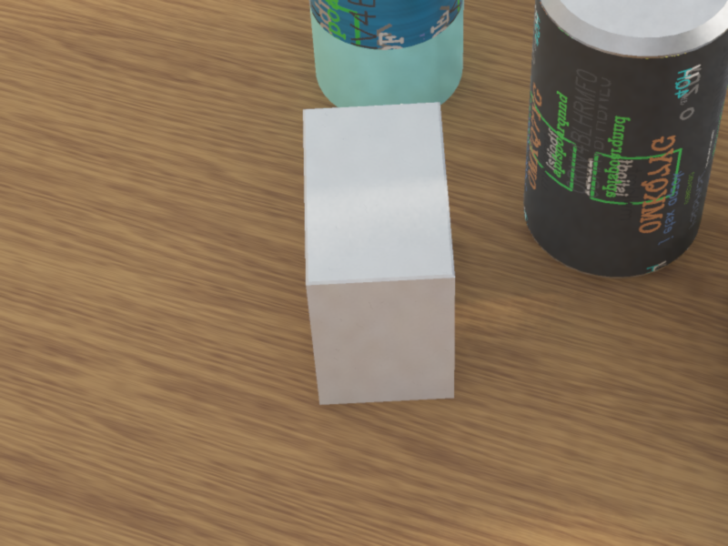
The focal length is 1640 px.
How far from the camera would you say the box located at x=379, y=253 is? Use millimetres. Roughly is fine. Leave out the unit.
521
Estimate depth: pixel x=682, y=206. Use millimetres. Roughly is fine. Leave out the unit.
572
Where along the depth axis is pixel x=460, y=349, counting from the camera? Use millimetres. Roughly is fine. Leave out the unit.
583
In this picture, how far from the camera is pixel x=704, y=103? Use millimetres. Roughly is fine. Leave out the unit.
531
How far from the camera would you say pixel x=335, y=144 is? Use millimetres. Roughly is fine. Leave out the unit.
549
